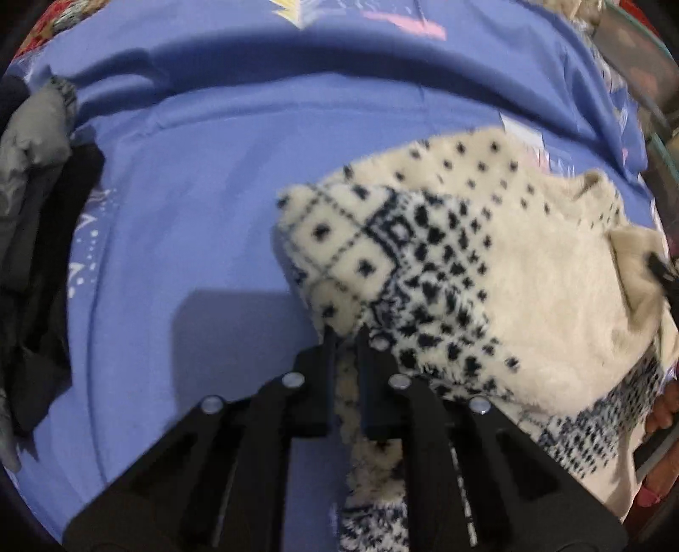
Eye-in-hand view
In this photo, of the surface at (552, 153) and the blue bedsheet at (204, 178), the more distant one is the surface at (552, 153).
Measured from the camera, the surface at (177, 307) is 0.124 meters away.
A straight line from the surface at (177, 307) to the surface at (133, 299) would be 0.034 meters long.
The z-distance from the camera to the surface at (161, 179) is 0.152 meters.
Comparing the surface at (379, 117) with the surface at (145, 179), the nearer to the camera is the surface at (145, 179).
